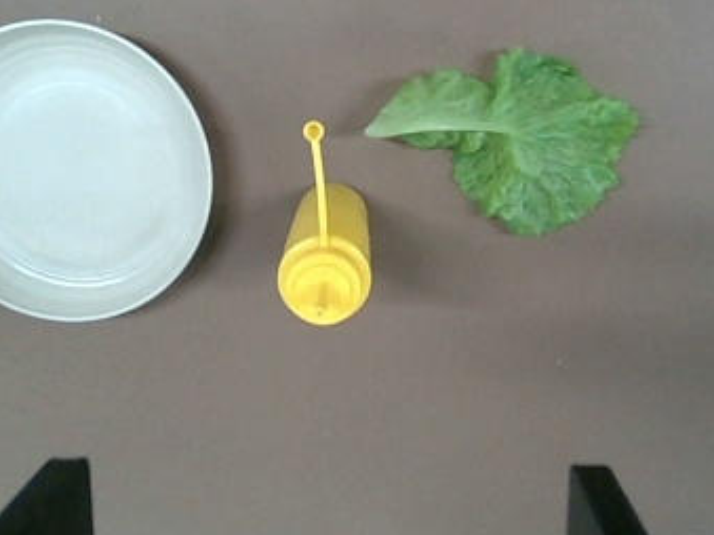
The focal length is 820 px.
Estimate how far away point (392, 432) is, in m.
0.59
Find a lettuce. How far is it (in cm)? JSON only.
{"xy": [533, 135], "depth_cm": 52.3}
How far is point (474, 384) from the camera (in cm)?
57.8
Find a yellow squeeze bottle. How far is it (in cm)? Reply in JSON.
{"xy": [327, 255], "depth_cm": 40.7}
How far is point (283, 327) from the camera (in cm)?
57.1
